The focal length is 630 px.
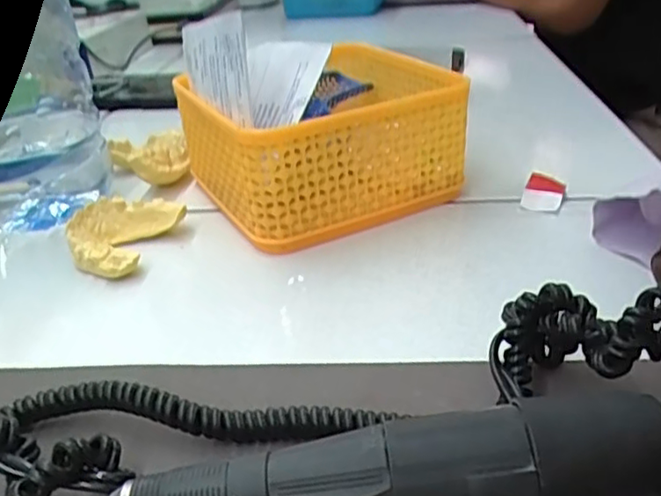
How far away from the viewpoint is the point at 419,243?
317mm

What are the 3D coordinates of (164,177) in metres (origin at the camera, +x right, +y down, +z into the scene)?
(-0.099, -0.042, 0.379)

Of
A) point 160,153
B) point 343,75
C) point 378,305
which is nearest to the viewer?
point 378,305

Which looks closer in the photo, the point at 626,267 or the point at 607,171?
the point at 626,267

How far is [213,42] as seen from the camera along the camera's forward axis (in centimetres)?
30.7

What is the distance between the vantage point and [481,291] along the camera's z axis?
0.28 metres

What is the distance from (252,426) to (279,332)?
8.0 cm

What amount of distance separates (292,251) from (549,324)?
5.59 inches

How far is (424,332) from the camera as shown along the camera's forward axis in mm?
256

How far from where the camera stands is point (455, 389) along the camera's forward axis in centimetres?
21.9

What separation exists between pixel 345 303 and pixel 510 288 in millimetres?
73

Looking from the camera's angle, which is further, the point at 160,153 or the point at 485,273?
the point at 160,153

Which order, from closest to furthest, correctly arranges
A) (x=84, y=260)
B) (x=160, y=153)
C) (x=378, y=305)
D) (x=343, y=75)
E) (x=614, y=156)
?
(x=378, y=305), (x=84, y=260), (x=160, y=153), (x=343, y=75), (x=614, y=156)

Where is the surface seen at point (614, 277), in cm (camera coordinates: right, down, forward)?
(12.9, 1.3, 28.7)

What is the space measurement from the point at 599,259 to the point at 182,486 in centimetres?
21.8

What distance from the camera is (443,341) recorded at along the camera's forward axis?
249mm

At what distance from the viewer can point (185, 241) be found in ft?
1.09

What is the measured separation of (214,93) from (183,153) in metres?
0.09

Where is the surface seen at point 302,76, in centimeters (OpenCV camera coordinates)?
(-1.4, -8.4, 31.1)

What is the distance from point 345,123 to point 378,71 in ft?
0.40

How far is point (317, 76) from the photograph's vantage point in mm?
303

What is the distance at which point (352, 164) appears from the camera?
0.31 meters

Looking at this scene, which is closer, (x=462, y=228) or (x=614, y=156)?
(x=462, y=228)
